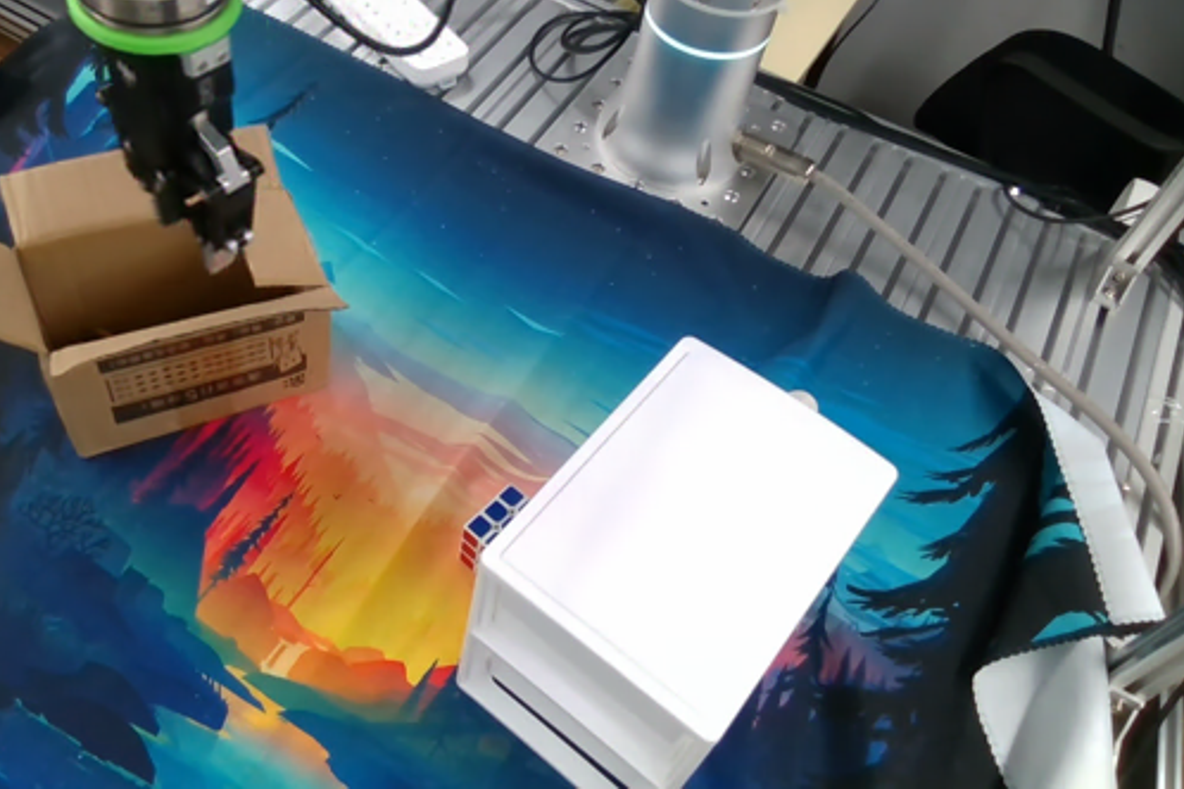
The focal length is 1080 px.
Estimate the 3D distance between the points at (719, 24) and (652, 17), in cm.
7.5
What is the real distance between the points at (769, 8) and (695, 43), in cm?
7.3
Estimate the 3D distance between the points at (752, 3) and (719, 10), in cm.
3.0
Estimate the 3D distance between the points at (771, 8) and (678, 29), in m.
0.086
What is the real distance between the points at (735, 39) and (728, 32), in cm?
1.2
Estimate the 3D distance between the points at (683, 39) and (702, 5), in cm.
4.1
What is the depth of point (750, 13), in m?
0.983
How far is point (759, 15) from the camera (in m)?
0.990
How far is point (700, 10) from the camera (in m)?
0.985
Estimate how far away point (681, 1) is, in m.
0.990
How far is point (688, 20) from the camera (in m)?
0.998
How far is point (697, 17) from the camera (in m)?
0.991
